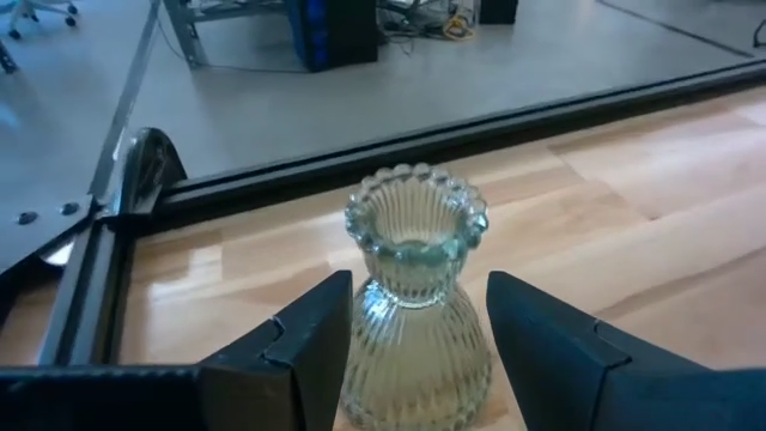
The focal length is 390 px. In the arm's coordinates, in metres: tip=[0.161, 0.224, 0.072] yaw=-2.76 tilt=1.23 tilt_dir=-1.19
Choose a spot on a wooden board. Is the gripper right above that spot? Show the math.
Wooden board: at (626, 199)
Going straight down, the gripper lands at: (410, 403)
Error right in the picture ≈ 0.138 m
Error up in the picture ≈ 0.120 m
Picture right, in the arm's axes = (cos(yaw), sin(yaw)) = (cos(-2.76), sin(-2.76)) = (-0.928, -0.372)
Picture up, in the arm's axes = (-sin(yaw), cos(yaw)) = (0.372, -0.928)
Move = error right × picture right + error up × picture up = 0.138 × (-0.928, -0.372) + 0.120 × (0.372, -0.928) = (-0.083, -0.163) m
New position = tip + move = (0.161, 0.224) + (-0.083, -0.163) = (0.078, 0.061) m
Distance to move = √((-0.083)² + (-0.163)²) = 0.183 m
Lined up (within 0.02 m)? 0.183 ≥ 0.02, so no
